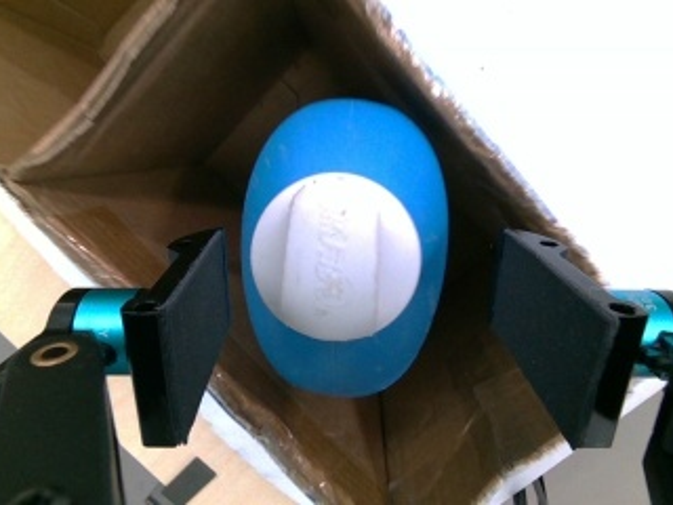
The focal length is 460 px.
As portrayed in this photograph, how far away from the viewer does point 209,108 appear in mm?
205

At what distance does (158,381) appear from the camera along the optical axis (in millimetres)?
73

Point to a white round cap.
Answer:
(335,257)

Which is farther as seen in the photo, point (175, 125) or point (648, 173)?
point (648, 173)

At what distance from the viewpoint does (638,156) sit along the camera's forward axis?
0.860ft

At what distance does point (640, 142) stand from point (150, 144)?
259 mm

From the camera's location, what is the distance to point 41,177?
0.124 meters

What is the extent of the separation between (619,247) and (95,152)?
0.277 metres

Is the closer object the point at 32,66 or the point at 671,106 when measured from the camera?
the point at 32,66

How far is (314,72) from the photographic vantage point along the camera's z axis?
0.854 feet

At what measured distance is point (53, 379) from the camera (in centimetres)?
6.1

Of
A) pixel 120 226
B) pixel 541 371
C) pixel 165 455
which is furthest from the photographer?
pixel 165 455

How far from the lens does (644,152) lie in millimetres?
261

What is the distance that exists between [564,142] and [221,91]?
191 mm

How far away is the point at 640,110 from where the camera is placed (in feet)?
0.843

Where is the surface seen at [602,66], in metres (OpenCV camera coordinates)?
(0.146, -0.102, 0.253)

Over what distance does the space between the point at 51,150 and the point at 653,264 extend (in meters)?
0.307

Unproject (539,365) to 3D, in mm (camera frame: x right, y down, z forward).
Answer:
(39, 22, 89)
